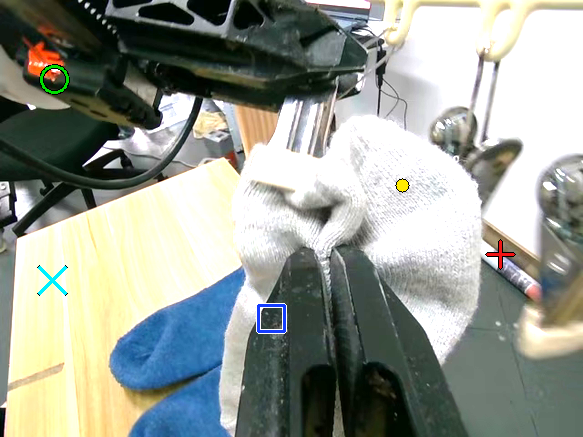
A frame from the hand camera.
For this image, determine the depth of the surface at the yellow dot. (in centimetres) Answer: Approximately 9.6 centimetres.
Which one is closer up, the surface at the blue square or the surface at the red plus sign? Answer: The surface at the blue square, I think.
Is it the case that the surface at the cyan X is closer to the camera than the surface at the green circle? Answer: no
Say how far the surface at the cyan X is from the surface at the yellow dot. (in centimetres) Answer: That's roughly 42.9 centimetres.
